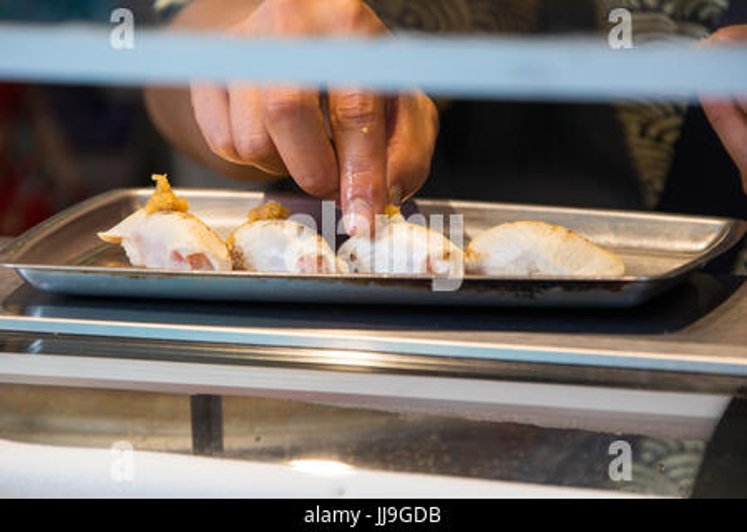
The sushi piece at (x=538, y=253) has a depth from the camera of 46.0 centimeters.
